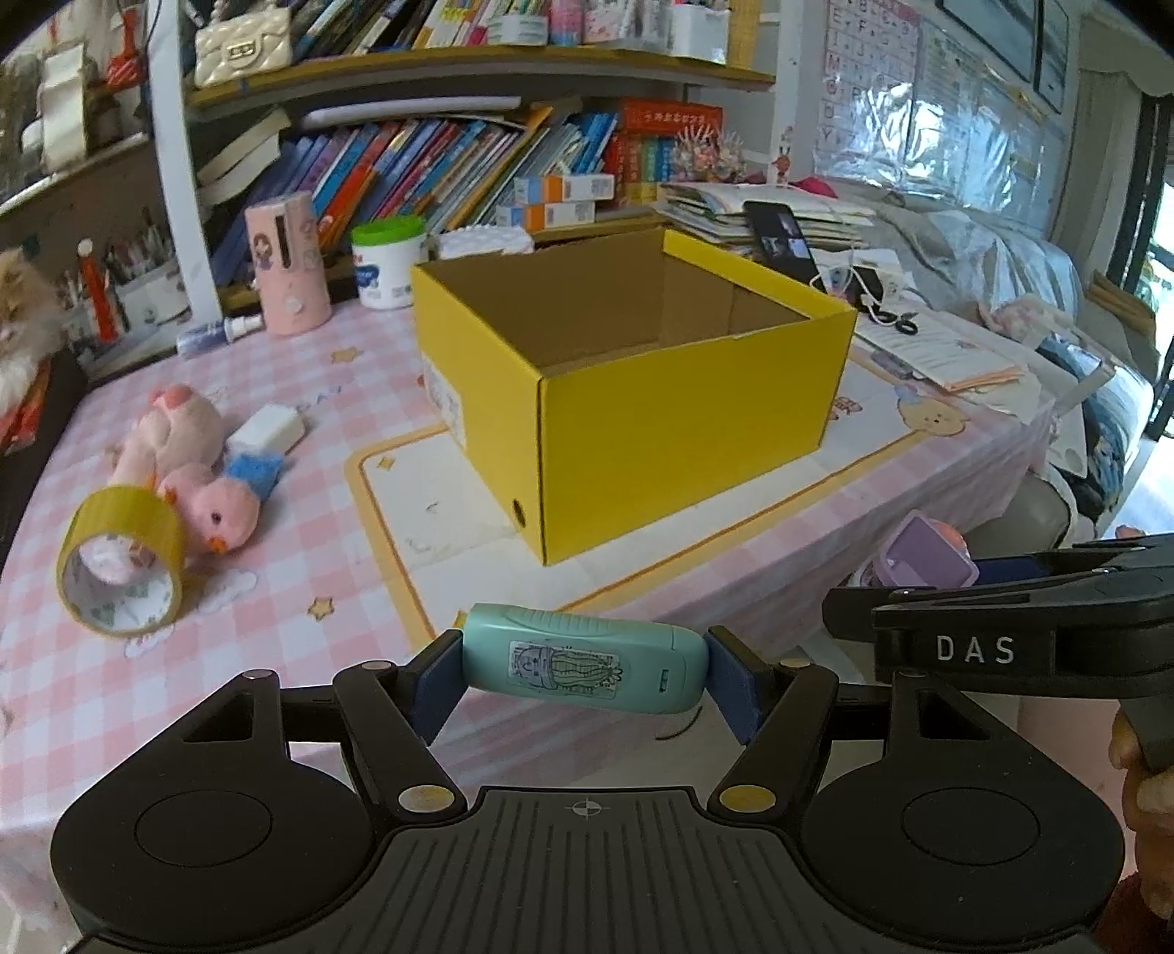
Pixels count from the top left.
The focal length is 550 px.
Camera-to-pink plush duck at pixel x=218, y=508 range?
27.8 cm

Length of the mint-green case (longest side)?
6.2 cm

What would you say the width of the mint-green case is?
2.3 cm

